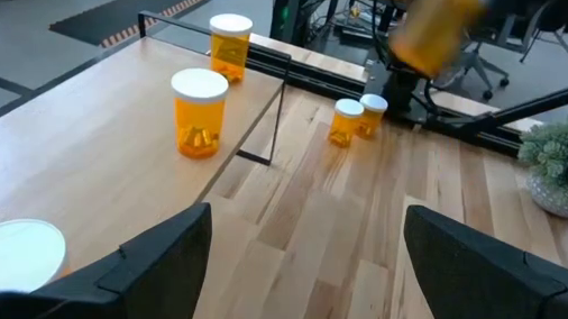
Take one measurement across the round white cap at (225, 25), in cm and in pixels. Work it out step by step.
Physical size: about 4.3 cm
Opposite edges: (210, 25), (252, 25)
Size in pixels = 252 - 210 = 42 px
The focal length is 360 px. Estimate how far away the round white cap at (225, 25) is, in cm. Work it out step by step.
Distance from the camera = focal length * physical size / size in pixels = 360 * 4.3 / 42 = 36.9 cm
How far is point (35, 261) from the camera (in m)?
0.171
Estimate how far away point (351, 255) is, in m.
0.440
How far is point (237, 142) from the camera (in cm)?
34.1
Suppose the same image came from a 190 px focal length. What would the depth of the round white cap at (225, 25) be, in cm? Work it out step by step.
Distance from the camera = focal length * physical size / size in pixels = 190 * 4.3 / 42 = 19.5 cm
